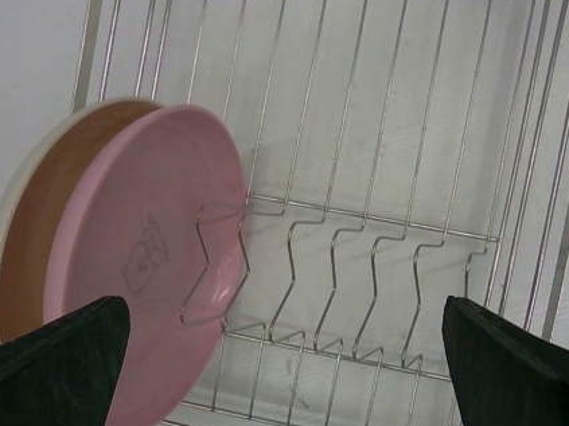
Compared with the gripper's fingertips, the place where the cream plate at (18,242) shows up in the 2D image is higher.
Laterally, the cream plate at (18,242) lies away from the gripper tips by 0.121 m to the left.
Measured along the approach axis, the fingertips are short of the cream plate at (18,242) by 0.067 m.
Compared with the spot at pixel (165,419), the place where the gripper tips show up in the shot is higher.
